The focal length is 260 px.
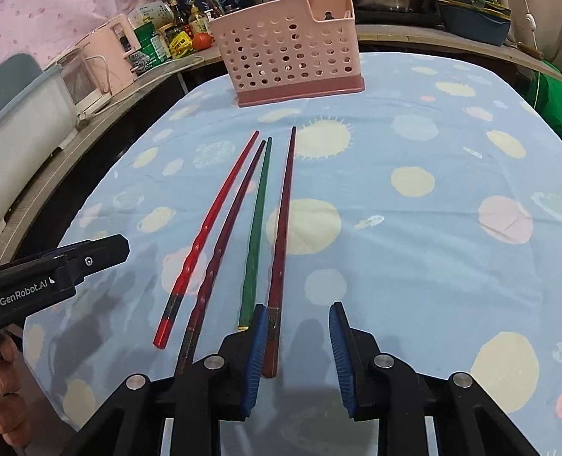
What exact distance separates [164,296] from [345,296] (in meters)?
0.128

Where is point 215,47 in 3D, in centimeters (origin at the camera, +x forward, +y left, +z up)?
(73.9, 23.6, 62.7)

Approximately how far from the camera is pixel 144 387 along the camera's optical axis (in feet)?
0.197

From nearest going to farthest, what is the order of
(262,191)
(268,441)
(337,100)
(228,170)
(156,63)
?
(268,441) → (262,191) → (228,170) → (337,100) → (156,63)

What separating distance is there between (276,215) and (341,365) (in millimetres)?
128

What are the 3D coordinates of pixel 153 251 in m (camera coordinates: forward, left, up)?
(0.208, 0.110, -0.019)

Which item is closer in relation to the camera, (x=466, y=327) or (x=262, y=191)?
(x=466, y=327)

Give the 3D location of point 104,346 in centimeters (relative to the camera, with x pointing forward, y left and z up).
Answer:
(16.0, 14.3, -8.9)

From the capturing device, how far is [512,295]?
0.347 feet

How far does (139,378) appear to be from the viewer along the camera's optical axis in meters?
0.063

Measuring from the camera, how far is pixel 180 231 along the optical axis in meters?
0.215

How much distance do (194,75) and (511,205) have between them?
87.4 centimetres

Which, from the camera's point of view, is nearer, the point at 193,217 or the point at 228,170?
the point at 193,217

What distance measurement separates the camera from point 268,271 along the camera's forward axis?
16.5 centimetres

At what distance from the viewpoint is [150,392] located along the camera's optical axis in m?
0.061

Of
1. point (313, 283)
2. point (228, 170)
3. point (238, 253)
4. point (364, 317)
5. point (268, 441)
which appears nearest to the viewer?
point (268, 441)

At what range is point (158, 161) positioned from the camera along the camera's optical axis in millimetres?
318

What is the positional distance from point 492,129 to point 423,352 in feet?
0.813

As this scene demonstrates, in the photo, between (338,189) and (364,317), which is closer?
(364,317)

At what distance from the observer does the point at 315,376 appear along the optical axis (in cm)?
11.7

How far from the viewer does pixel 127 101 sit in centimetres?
43.3

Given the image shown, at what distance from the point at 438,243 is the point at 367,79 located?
29.8 centimetres

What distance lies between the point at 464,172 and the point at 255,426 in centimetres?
22.9
